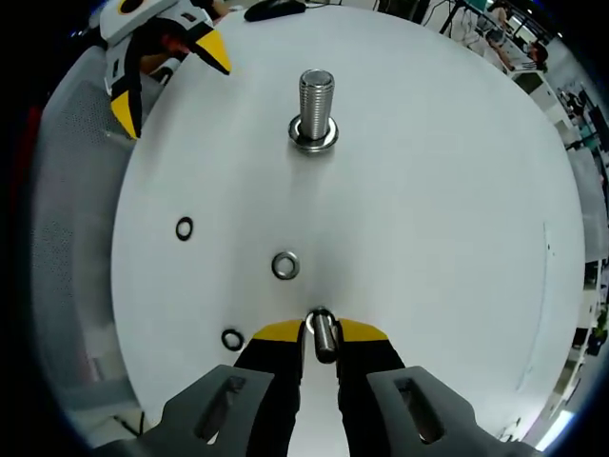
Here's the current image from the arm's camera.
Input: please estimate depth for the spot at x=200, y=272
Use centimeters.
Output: 13.4 centimeters
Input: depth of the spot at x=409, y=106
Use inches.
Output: 6.3 inches
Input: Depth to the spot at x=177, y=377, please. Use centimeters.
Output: 12.0 centimeters
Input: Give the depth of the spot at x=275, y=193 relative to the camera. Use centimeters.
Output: 14.3 centimeters
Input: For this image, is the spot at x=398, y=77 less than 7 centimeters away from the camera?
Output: nope
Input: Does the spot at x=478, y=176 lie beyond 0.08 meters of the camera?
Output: yep
